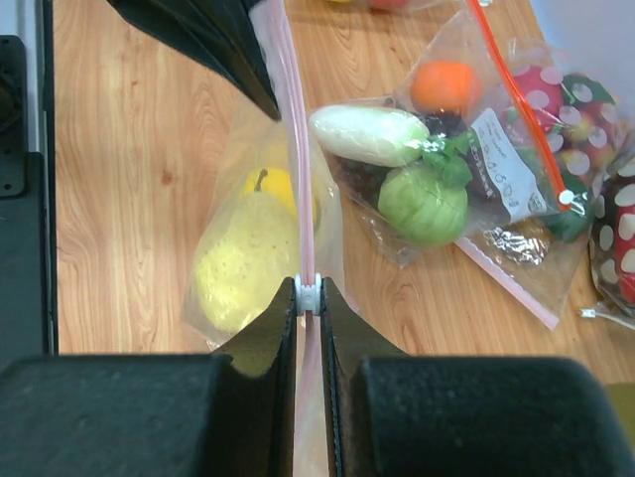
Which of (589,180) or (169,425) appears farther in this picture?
(589,180)

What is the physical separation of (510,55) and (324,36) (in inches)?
9.84

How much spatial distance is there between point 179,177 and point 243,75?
0.311 metres

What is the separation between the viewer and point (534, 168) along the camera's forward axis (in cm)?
40.9

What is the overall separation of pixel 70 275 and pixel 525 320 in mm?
515

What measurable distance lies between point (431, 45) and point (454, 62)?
1.21 inches

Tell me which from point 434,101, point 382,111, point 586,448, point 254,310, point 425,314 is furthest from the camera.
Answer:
point 425,314

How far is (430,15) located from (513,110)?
0.856 feet

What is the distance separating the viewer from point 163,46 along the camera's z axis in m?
0.480

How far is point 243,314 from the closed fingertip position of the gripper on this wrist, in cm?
7.0

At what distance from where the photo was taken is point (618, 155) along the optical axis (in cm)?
46.4

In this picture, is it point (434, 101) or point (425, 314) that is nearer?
point (434, 101)

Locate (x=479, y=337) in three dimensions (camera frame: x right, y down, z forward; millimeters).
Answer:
(195, 118, 447)

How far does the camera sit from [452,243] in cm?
47.5

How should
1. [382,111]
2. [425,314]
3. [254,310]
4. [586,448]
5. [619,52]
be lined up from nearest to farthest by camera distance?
1. [586,448]
2. [254,310]
3. [382,111]
4. [425,314]
5. [619,52]

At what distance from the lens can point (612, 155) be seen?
0.450 meters

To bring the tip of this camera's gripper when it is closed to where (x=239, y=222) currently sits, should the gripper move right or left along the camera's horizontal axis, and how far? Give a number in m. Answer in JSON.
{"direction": "left", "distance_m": 0.042}

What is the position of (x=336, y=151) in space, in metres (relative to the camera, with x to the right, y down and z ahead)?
(0.025, -0.089, 0.405)

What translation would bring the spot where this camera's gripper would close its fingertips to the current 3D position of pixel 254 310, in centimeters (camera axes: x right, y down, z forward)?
(-3.0, 1.9, 5.6)

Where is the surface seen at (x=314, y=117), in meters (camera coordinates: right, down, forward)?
(0.001, -0.125, 0.405)

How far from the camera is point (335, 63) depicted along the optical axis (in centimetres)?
52.0

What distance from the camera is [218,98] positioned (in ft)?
1.553

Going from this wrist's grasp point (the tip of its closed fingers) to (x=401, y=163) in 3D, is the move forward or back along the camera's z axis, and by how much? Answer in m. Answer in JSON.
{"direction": "forward", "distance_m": 0.232}

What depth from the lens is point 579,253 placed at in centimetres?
45.8

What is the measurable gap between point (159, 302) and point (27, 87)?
0.295m

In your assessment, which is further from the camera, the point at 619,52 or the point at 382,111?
the point at 619,52

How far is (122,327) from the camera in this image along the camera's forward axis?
1.259 ft
